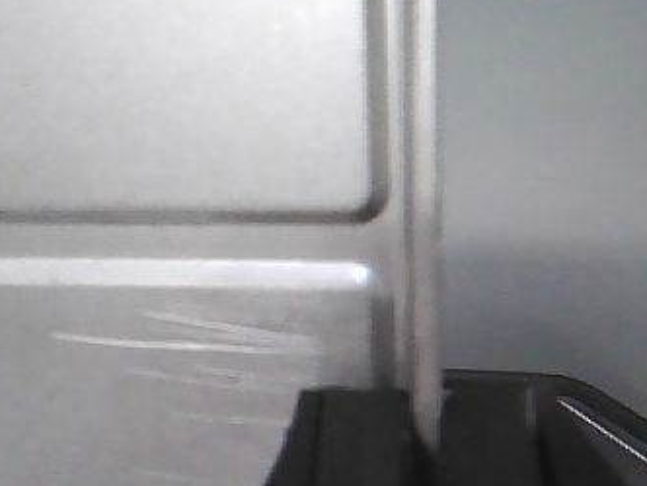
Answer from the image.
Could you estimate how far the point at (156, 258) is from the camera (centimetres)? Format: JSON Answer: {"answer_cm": 14.1}
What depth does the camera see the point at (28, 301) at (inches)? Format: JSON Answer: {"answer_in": 5.8}
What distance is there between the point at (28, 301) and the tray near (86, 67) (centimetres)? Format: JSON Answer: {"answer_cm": 3.6}
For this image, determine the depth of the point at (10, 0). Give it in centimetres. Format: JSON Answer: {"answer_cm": 13.6}
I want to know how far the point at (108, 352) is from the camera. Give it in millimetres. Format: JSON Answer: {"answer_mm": 146}
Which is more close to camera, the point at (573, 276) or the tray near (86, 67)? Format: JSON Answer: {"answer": "tray near (86, 67)"}
